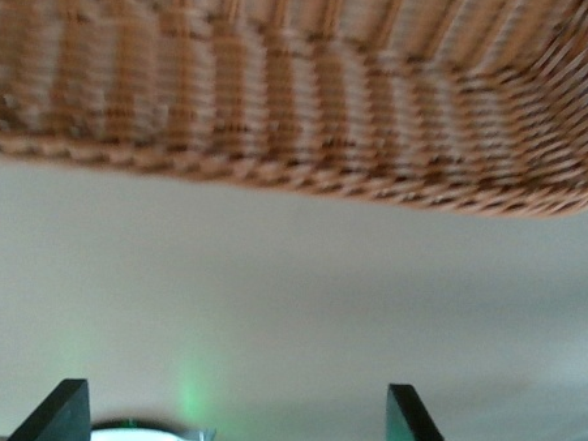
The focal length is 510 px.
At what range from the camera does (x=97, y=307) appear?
0.35 metres

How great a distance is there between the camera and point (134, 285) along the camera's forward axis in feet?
1.11

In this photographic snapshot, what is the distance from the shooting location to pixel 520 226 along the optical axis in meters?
0.34

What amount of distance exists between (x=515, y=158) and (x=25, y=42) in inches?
7.84

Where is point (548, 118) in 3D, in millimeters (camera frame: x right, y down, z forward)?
(111, -45, 226)

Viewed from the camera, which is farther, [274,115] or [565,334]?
[565,334]

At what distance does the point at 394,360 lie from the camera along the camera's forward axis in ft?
1.61

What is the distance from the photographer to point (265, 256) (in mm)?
332

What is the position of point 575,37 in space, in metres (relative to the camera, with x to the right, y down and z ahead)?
(0.117, -0.076, 0.214)

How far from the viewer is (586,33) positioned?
21.1 cm

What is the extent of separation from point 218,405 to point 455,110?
16.45 inches

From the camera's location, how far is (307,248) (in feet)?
1.09

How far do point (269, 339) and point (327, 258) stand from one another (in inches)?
4.70

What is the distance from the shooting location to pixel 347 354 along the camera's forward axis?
46.6cm

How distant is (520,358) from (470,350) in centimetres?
7.1

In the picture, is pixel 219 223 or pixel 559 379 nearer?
pixel 219 223

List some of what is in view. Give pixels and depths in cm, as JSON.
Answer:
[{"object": "basket", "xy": [267, 31], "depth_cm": 19.9}]

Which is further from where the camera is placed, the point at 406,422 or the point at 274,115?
the point at 274,115
